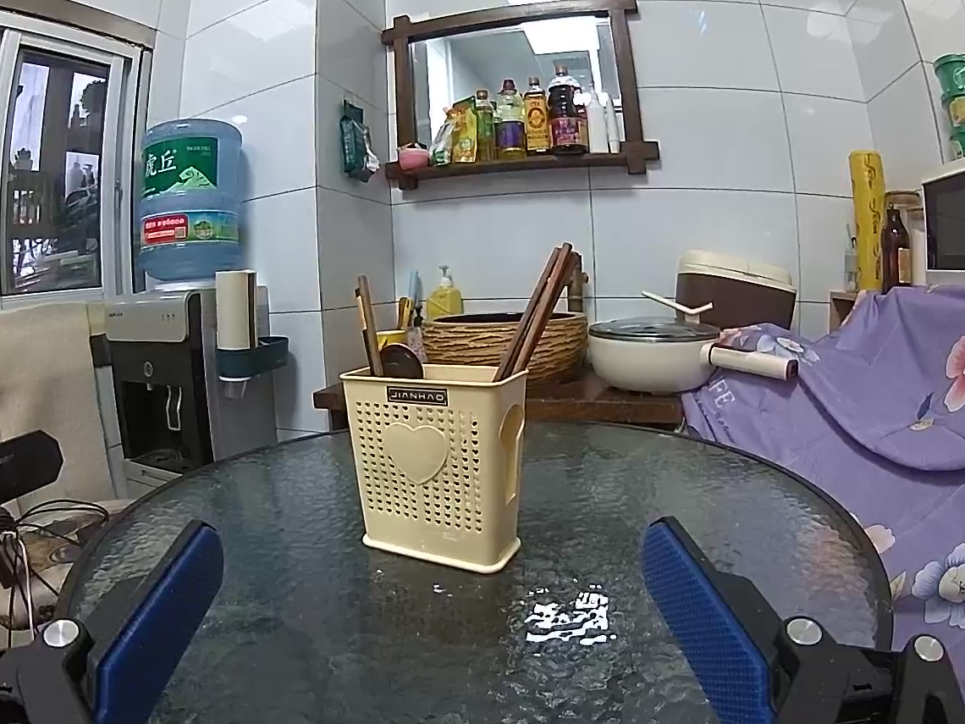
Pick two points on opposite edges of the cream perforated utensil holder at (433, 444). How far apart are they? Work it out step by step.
Actual size ≈ 16.8 cm
Opposite edges: (427, 560), (434, 364)
Size in the image = √((434 - 427)² + (560 - 364)²) = 196 px
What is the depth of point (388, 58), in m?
1.432
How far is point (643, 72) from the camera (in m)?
1.194
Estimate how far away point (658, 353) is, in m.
0.903
